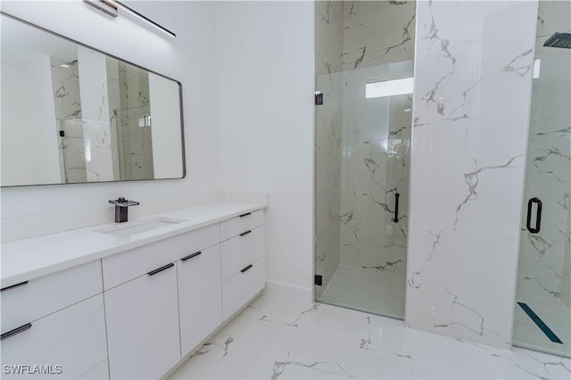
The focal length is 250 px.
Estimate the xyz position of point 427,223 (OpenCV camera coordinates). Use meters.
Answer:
(1.04, 0.24, 1.86)

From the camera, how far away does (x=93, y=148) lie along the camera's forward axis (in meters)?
1.57

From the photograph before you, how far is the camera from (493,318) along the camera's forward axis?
1.75 metres

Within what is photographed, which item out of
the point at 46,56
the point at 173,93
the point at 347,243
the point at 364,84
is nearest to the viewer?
the point at 46,56

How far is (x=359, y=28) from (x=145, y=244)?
10.6ft

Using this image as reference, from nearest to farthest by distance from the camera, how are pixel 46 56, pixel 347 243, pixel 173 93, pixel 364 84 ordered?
pixel 46 56 < pixel 173 93 < pixel 364 84 < pixel 347 243

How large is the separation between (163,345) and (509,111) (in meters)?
2.49

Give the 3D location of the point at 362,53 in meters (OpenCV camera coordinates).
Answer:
(0.92, -1.64, 3.04)

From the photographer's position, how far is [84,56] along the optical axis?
4.90 feet

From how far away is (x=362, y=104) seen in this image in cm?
269

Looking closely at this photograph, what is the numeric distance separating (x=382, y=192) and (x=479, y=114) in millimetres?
1281

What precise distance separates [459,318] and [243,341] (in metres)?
1.57

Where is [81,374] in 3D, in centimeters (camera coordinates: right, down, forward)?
(-83, 75, 103)

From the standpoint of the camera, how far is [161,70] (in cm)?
197

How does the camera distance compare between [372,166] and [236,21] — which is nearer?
[236,21]

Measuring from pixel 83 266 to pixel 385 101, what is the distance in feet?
8.79

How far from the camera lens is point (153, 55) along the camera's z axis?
1.90 m

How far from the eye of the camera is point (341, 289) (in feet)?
8.34

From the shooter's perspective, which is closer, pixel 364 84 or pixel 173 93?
pixel 173 93

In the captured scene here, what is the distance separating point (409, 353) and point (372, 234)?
4.50ft

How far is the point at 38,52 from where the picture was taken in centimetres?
131

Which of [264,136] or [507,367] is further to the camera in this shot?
[264,136]

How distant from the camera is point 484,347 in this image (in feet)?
5.75
